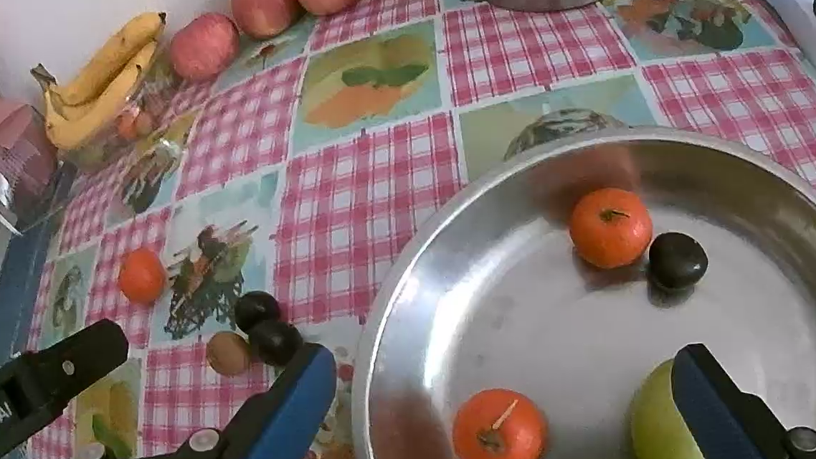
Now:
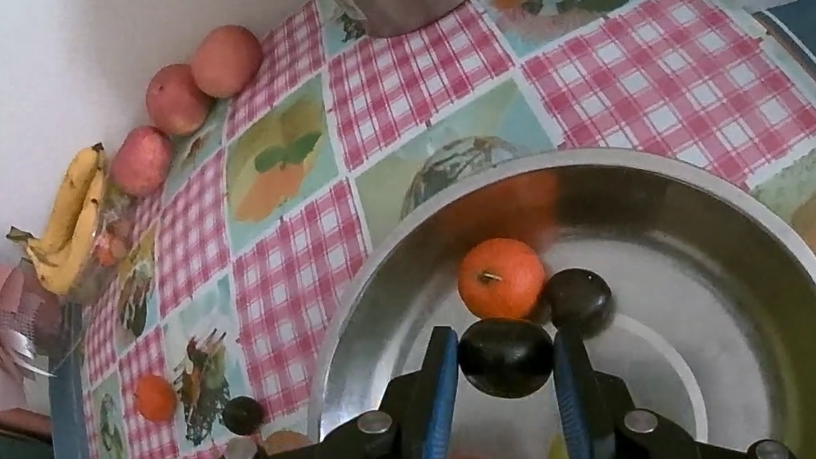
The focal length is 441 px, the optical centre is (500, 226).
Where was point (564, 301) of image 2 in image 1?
[666, 257]
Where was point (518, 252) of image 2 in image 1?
[636, 204]
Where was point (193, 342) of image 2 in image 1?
[209, 230]
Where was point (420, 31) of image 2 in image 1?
[545, 14]
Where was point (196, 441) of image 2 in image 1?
[177, 334]
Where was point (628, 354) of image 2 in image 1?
[708, 319]
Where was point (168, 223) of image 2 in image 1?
[214, 111]
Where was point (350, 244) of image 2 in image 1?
[442, 170]
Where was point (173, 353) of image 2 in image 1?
[180, 237]
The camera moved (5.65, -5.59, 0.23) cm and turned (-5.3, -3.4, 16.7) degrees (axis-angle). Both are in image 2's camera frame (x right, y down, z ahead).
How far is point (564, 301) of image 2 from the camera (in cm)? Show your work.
In image 1: (666, 257)
Lens distortion: too large to triangulate
Depth ≈ 17.0 cm
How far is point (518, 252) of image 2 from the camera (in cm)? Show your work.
In image 1: (636, 204)
Lens distortion: small
Corrected for the turn = (636, 204) rotated by (5.3, 3.4, -16.7) degrees = (648, 119)
Parallax in y = 119 − 252 = -133 px
Pixels from centre = 119 − 226 = -107 px
Depth = (focal length × move down − pixels from centre × move ahead) / parallax = (441 × (-5.59) − (-107) × 0.23) / (-133) = (-2465.19 − (-24.61)) / (-133) = -2440.58 / (-133) = 18.4 cm
